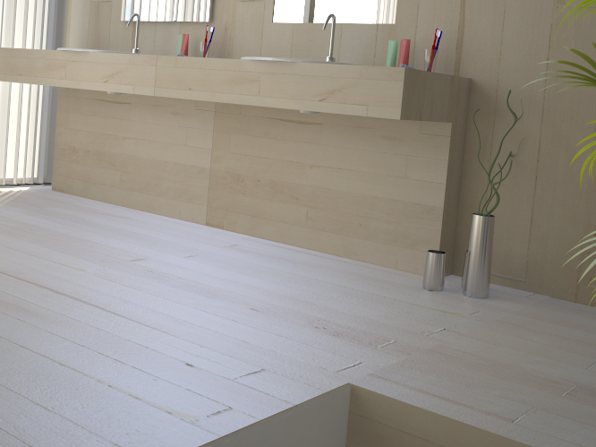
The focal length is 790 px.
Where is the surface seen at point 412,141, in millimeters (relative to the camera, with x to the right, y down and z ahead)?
(445, -318, 3095)

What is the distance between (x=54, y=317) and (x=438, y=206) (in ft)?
5.02

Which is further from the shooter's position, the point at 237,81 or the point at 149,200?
the point at 149,200

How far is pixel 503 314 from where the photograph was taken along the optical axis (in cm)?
264

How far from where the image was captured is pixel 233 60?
3.09m

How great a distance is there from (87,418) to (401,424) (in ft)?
2.25

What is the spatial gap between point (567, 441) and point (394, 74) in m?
1.38

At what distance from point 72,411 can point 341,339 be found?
0.84 meters

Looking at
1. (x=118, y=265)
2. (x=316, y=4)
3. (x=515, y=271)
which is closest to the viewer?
(x=118, y=265)

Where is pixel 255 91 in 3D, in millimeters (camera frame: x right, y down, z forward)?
(-164, -508, 3029)

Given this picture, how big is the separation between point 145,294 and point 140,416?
3.00 feet

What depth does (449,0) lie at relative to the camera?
309 cm

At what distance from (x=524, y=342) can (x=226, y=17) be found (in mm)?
2199

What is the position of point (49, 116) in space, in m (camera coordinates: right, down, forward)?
(-1.43, -0.61, 4.48)

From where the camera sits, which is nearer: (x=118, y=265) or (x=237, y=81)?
(x=118, y=265)

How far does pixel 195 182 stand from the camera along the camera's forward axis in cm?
380

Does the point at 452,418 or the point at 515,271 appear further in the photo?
the point at 515,271

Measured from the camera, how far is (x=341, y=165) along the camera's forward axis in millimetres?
3295

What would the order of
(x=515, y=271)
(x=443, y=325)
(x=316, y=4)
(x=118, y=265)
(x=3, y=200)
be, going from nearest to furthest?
1. (x=443, y=325)
2. (x=118, y=265)
3. (x=515, y=271)
4. (x=316, y=4)
5. (x=3, y=200)

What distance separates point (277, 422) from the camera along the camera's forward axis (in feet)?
5.44

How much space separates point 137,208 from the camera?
4053mm

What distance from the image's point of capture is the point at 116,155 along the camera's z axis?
412 cm

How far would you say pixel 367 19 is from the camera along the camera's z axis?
3.32 m
